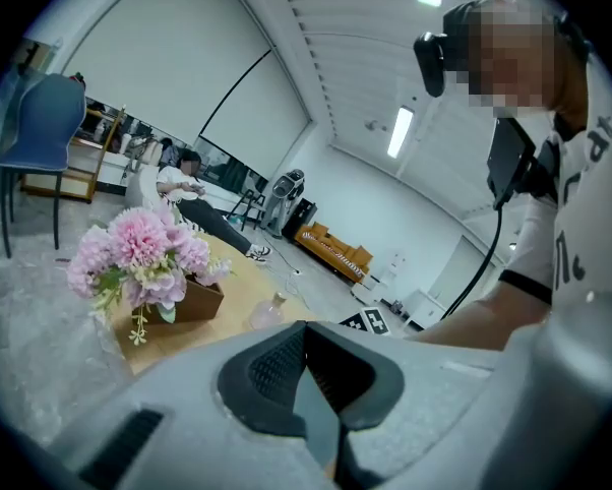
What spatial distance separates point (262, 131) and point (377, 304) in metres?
3.925

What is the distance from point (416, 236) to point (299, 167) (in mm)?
3143

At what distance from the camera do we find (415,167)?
8.602 ft

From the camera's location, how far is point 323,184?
12.481 feet

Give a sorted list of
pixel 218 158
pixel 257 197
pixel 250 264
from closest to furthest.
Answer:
pixel 250 264, pixel 218 158, pixel 257 197

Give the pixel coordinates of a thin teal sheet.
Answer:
[314, 418]

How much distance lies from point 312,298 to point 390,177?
345.3 centimetres

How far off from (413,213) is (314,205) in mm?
2359

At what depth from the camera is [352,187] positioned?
3.602 m

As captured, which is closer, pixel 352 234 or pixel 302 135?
pixel 302 135

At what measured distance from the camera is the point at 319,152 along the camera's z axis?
3554 mm

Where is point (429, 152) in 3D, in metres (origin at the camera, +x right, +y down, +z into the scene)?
(2.150, -1.607, 2.022)

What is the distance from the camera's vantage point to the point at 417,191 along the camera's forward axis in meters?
3.139

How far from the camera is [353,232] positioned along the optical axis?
3592mm

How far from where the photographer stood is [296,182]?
2653 mm

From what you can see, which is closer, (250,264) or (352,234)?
(250,264)

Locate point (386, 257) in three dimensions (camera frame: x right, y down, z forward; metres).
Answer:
(1.884, 0.295, 3.345)

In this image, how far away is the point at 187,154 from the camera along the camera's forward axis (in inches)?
47.17
